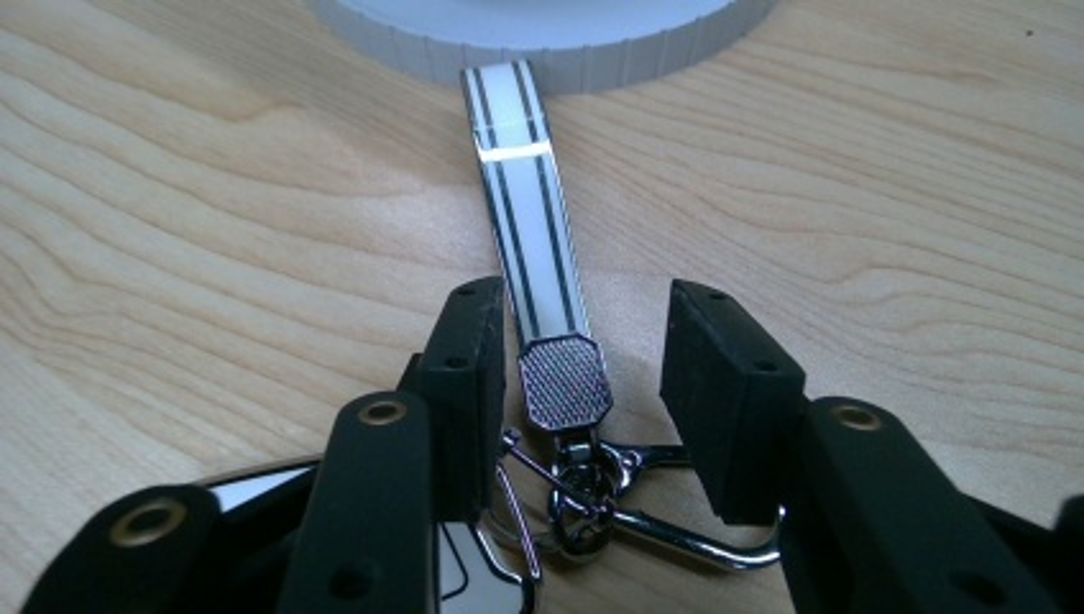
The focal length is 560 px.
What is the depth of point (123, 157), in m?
0.143
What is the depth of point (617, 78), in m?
0.146
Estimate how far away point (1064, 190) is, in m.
0.136
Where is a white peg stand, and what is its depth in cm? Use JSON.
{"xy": [596, 44], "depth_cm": 13.7}
